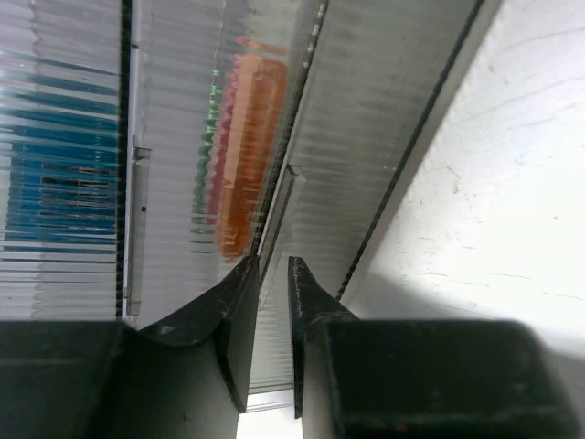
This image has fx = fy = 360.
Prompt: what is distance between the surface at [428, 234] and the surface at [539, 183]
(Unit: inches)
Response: Just about 1.8 in.

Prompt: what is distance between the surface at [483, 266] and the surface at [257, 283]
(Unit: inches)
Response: Just about 3.1 in.

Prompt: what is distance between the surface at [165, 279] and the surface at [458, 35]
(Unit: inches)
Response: Just about 5.4 in.

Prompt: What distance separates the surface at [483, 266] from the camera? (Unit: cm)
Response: It's 11.5 cm away.

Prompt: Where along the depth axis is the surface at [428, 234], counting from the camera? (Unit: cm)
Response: Around 13.9 cm.

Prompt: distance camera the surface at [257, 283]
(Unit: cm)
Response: Roughly 13.6 cm from the viewpoint.

